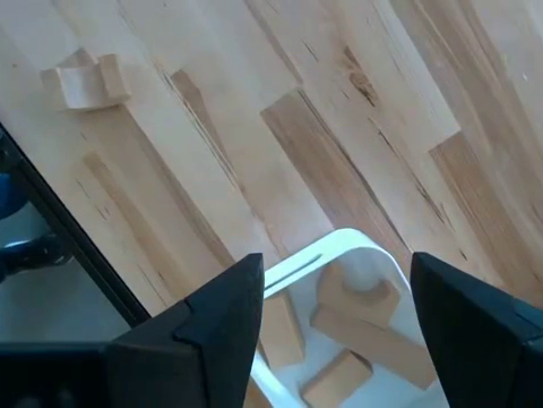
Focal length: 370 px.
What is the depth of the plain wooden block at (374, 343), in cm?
33.7
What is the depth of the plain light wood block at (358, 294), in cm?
30.1
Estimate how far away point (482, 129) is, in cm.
30.1
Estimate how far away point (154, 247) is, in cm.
31.8
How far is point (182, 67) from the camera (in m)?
0.291
